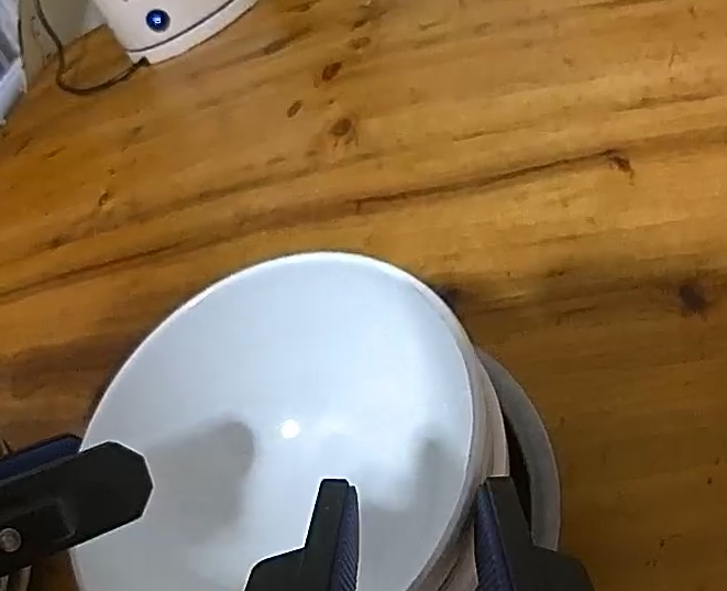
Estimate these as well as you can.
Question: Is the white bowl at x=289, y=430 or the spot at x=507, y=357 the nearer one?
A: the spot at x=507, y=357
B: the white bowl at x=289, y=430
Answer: B

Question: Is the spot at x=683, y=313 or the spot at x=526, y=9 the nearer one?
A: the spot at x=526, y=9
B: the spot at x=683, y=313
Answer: B

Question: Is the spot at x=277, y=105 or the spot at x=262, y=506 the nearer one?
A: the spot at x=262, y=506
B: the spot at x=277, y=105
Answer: A

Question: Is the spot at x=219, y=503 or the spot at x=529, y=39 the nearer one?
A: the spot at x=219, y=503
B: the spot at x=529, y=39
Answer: A

